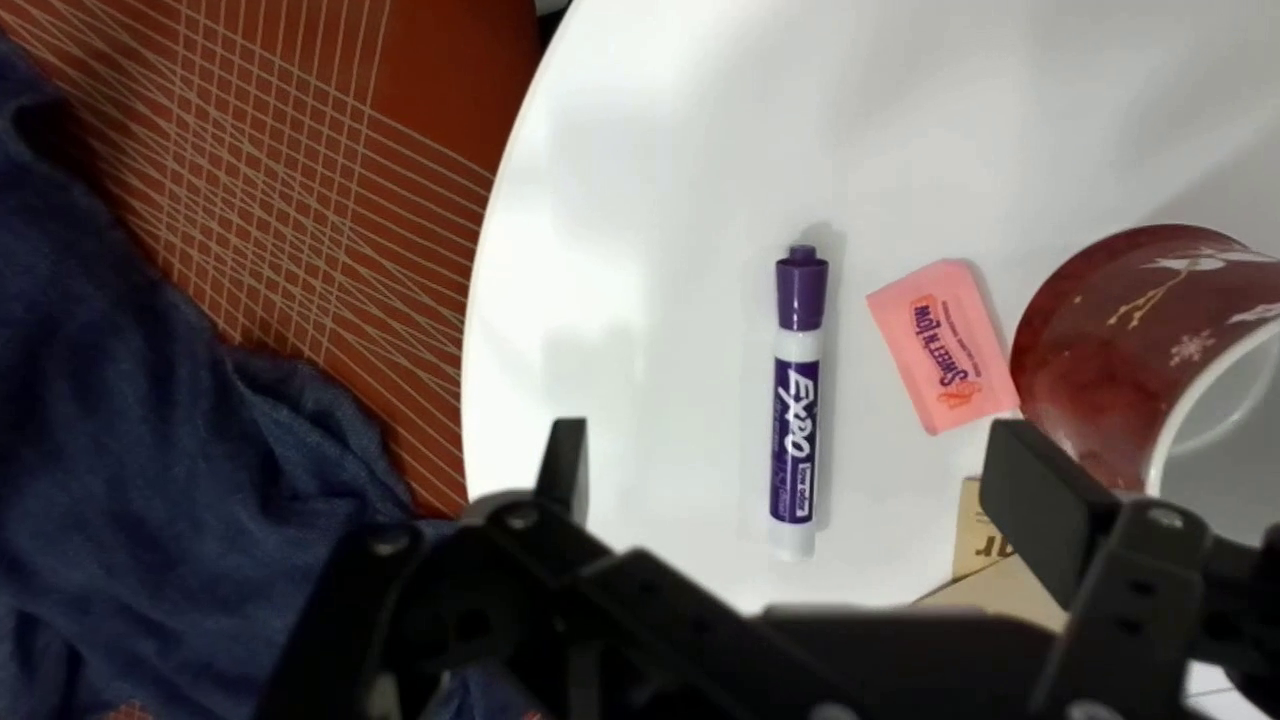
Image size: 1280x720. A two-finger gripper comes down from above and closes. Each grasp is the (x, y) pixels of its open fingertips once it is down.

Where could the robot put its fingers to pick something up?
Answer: [[743, 407], [845, 406]]

